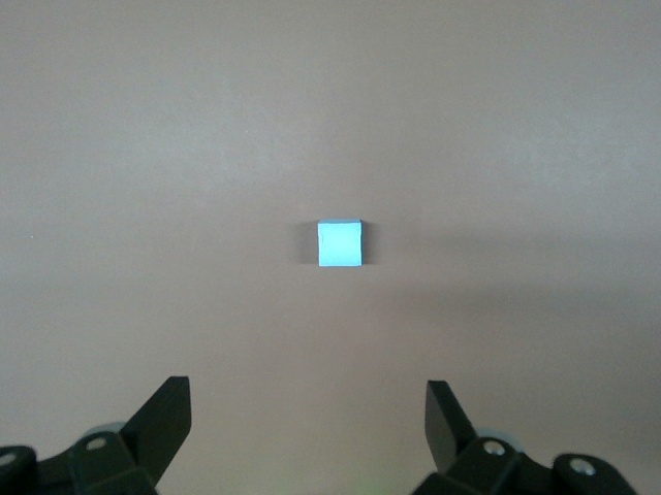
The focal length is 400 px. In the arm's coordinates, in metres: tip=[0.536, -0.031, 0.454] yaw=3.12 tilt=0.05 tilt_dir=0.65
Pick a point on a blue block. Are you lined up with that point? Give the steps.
Blue block: pixel (341, 250)
Where the gripper would land: (338, 262)
Error right in the image ≈ 0.005 m
Error up in the image ≈ 0.017 m
Image right, in the arm's axes = (cos(yaw), sin(yaw)) = (cos(3.12), sin(3.12)) = (-1.000, 0.022)
Image up, in the arm's axes = (-sin(yaw), cos(yaw)) = (-0.022, -1.000)
Move = error right × image right + error up × image up = 0.005 × (-1.000, 0.022) + 0.017 × (-0.022, -1.000) = (-0.005, -0.017) m
New position = tip + move = (0.536, -0.031) + (-0.005, -0.017) = (0.531, -0.048) m
Length of the move = √((-0.005)² + (-0.017)²) = 0.018 m
Lined up (within 0.02 m)? 0.018 < 0.02, so yes
